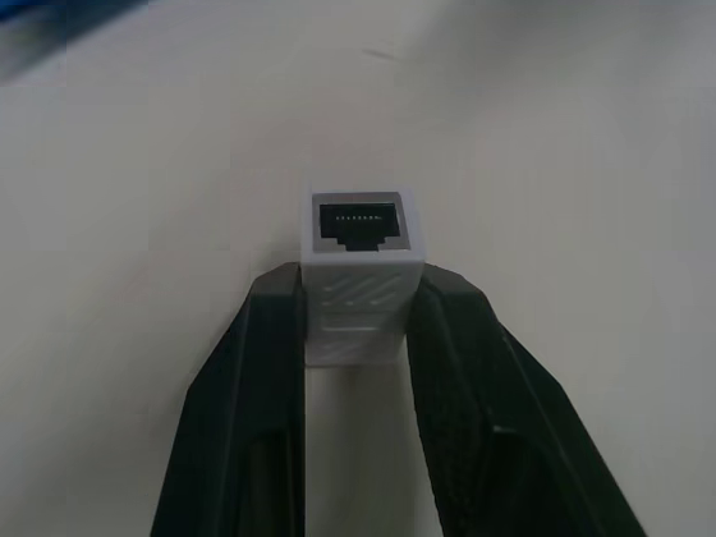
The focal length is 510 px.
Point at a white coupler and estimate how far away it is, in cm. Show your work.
Position in the image: (362, 260)
Edge pixels: (302, 278), (420, 278)
Size in the image = 420 - 302 = 118 px
Real size ≈ 2.0 cm
Distance from the camera = focal length * real size / size in the image = 510 * 2.0 / 118 = 8.6 cm
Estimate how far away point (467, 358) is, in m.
0.07
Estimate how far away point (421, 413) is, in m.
0.08
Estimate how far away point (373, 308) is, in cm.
9.0
